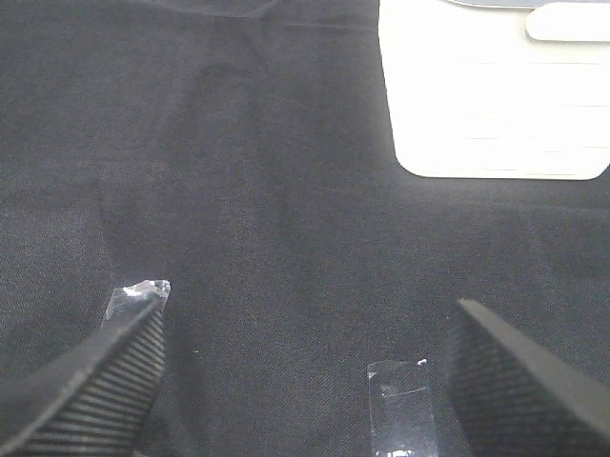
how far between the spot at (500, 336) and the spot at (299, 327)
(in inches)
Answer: 11.8
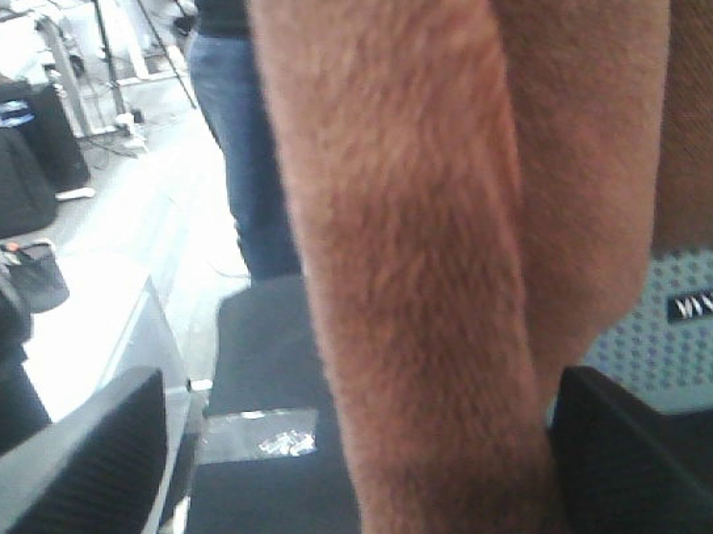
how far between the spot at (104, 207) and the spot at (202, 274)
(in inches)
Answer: 29.6
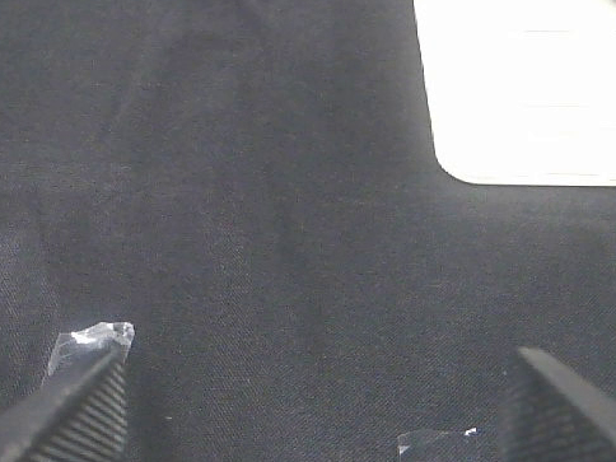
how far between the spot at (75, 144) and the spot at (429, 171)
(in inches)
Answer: 11.0
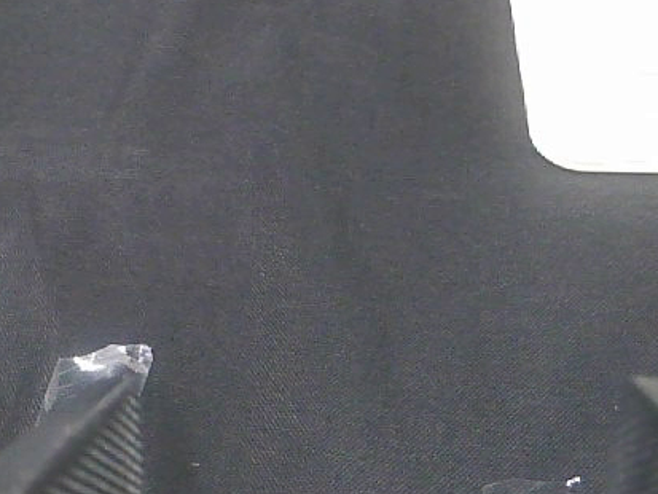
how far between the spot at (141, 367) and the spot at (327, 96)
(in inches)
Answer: 8.6
